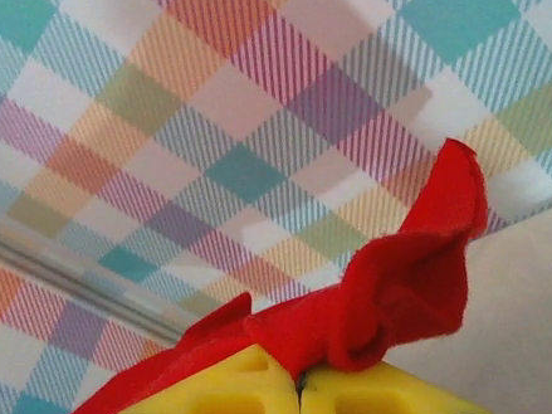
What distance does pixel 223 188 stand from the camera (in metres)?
0.723

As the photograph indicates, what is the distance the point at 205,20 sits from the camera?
20.80 inches

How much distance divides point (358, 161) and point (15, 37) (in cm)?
44.6

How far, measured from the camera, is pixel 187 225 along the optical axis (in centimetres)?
80.0

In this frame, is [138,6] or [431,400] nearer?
[431,400]

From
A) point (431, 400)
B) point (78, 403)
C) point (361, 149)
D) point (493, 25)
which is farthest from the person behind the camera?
point (78, 403)

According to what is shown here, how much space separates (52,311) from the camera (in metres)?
0.927

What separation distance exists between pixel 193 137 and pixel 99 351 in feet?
1.700

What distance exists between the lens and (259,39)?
21.08 inches

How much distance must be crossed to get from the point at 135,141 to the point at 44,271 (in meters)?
0.403

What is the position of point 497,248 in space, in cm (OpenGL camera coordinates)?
(30.2, -5.6, -66.7)

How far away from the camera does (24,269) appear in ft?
3.014

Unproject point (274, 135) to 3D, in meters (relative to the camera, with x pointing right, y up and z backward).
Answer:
(-0.001, 0.093, -0.634)

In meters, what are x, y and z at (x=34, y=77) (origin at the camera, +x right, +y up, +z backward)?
(-0.305, 0.164, -0.622)

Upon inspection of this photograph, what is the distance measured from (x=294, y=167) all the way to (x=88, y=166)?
307 mm

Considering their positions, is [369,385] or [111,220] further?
[111,220]

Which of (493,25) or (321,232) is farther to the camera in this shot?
(321,232)

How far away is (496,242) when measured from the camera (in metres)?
0.672

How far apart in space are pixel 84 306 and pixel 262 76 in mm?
635

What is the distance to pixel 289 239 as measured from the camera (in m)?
0.790

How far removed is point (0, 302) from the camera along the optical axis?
0.874 m

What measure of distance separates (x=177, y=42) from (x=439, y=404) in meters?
0.547

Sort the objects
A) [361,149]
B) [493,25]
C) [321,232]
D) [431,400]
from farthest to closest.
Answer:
[321,232], [361,149], [493,25], [431,400]
